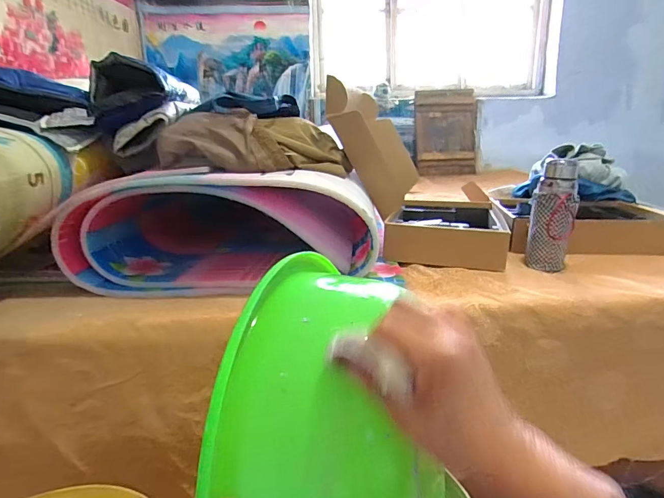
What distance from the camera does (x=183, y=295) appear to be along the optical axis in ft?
2.52

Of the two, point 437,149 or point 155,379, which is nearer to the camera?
point 155,379

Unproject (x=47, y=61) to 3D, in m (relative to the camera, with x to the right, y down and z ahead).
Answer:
(-0.911, -0.602, 1.339)

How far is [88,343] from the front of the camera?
65.7cm

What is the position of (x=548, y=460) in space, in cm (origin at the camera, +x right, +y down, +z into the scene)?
(12.6, 12.2, 23.0)

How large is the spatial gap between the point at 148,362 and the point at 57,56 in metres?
1.27

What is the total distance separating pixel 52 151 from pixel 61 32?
987 mm

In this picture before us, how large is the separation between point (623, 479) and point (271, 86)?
2.20m

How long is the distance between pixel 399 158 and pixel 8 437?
1.04 meters

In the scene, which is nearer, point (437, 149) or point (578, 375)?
point (578, 375)

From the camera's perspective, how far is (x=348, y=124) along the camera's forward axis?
81.8 centimetres

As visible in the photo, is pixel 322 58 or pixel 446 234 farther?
pixel 322 58

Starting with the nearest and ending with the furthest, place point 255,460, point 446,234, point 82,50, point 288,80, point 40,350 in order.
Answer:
1. point 255,460
2. point 40,350
3. point 446,234
4. point 82,50
5. point 288,80

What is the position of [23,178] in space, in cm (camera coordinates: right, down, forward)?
(-50.8, -11.6, 68.8)

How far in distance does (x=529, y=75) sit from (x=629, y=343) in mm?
2305

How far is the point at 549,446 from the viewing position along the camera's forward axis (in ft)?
0.80

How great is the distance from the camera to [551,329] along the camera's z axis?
2.160 feet

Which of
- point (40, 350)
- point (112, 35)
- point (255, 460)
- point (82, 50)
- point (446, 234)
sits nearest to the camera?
point (255, 460)

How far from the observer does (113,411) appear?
694 mm

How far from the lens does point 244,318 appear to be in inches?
12.23

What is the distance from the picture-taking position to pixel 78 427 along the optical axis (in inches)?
27.39

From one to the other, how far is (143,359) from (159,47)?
1978 mm

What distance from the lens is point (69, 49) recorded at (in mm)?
1465
